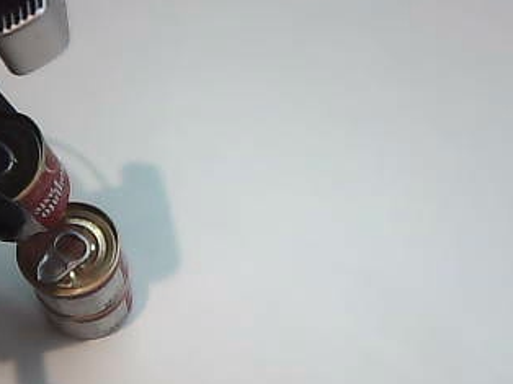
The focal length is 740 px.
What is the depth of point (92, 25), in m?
0.541
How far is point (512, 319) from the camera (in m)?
0.455
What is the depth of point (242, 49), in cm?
53.5
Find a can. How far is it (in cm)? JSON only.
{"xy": [75, 267], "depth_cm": 38.3}
